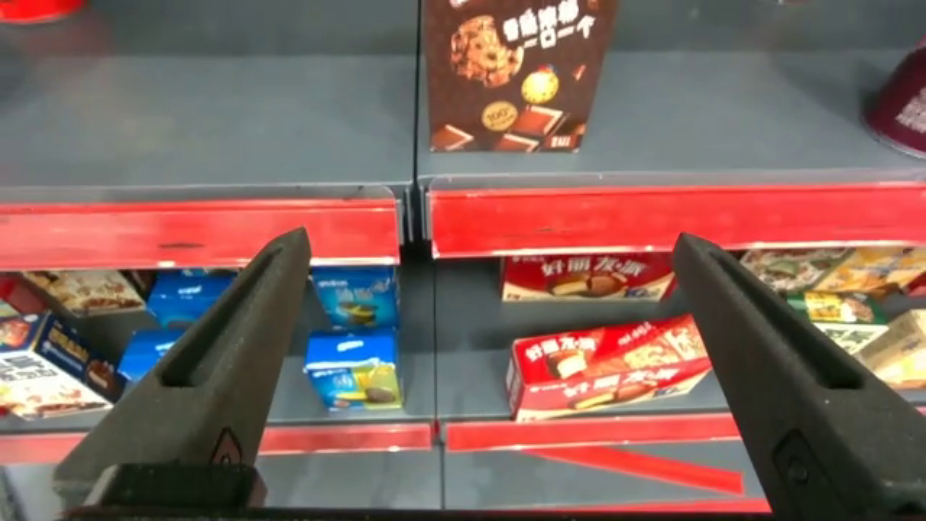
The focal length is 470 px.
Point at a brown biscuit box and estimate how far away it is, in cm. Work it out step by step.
Pixel: (515, 51)
Edge pixels: (428, 75), (599, 75)
Size in the image = 599 - 428 = 171 px
True size ≈ 8.8 cm
Distance = focal length · true size / size in the image = 470 · 8.8 / 171 = 24.2 cm
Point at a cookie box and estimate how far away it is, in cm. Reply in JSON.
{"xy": [62, 381], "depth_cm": 52.8}
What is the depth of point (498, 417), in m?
0.601
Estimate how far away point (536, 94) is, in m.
0.251
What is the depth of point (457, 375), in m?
0.632
